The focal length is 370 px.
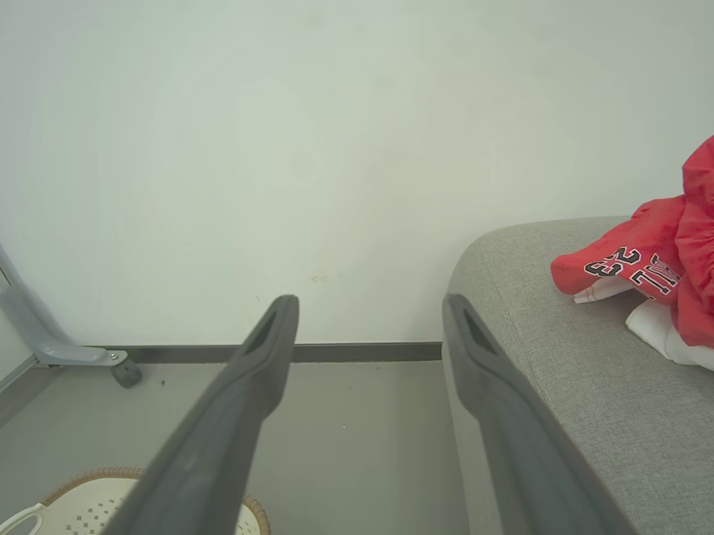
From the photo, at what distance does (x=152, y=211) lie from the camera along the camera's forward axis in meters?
0.657

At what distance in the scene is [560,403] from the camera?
0.249m

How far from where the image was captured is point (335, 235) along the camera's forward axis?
63.2 cm

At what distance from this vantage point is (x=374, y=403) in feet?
2.169

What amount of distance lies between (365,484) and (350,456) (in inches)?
2.17

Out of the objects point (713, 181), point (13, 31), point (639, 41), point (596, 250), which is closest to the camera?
point (713, 181)

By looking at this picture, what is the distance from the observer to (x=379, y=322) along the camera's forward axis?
0.706 m

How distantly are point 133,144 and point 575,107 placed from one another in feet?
2.174

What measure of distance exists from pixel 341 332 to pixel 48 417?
60.6cm

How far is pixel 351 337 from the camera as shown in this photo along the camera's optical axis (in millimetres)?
734

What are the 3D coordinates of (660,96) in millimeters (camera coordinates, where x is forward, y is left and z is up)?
(464, -411, 235)

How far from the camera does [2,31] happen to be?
547 mm

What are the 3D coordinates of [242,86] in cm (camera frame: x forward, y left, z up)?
(54.2, 16.0, 25.6)

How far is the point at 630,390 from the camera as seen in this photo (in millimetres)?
233

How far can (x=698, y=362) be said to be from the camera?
21.7cm

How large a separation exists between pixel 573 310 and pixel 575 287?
26mm

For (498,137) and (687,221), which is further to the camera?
(498,137)

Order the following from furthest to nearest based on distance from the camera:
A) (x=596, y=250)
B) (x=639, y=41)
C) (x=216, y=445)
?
(x=639, y=41), (x=596, y=250), (x=216, y=445)

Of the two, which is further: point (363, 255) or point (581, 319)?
point (363, 255)

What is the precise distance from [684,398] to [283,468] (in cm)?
54.7

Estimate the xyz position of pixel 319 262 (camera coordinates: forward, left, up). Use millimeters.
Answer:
(662, 66, 9)

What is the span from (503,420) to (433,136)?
1.718 ft

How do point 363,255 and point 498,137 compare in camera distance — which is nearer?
point 498,137
